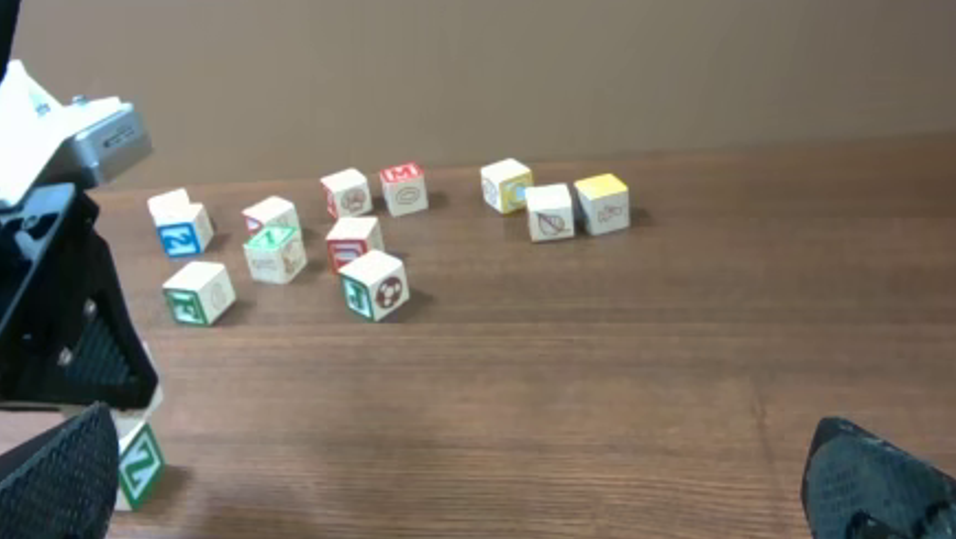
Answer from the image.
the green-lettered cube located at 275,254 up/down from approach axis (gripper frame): down by 6.9 in
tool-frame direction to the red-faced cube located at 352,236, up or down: down
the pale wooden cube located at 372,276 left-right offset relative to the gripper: left by 2.3 in
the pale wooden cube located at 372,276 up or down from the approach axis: down
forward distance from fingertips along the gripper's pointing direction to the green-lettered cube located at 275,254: 14.1 in
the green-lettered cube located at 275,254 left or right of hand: left
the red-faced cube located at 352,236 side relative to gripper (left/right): left
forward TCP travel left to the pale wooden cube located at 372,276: 12.1 in
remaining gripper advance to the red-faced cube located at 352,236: 14.1 in
